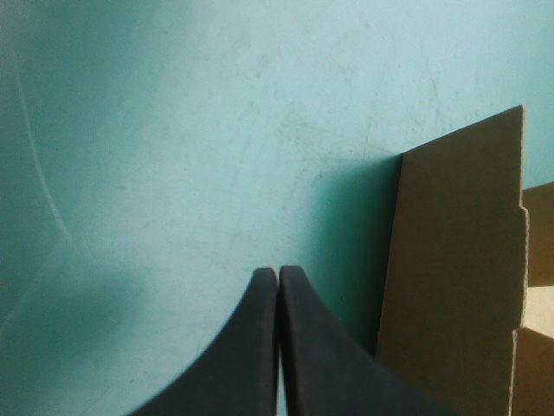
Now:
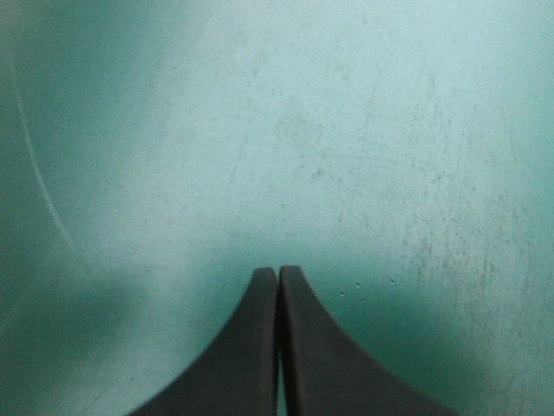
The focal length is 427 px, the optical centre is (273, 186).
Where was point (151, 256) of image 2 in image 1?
[153, 257]
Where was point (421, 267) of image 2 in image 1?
hidden
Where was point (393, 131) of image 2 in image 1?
[394, 135]
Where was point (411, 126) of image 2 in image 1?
[412, 130]
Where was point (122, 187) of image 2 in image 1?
[124, 188]
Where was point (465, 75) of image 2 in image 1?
[466, 80]
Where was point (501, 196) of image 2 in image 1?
hidden
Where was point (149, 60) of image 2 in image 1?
[153, 61]
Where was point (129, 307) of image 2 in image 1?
[130, 308]
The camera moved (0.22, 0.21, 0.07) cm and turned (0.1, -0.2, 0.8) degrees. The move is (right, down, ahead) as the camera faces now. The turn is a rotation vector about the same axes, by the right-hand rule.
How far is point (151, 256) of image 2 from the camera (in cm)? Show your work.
In image 1: (153, 257)
Lens distortion: small
Without the rotation = (153, 257) rotated by (-0.1, 0.2, -0.8) degrees = (156, 259)
Disparity in x = 156 − 151 = 5 px, too small to triangulate
Depth by eye ≈ 23.6 cm
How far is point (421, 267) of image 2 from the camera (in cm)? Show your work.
In image 1: hidden, so can't triangulate
Depth by eye ≈ 32.9 cm
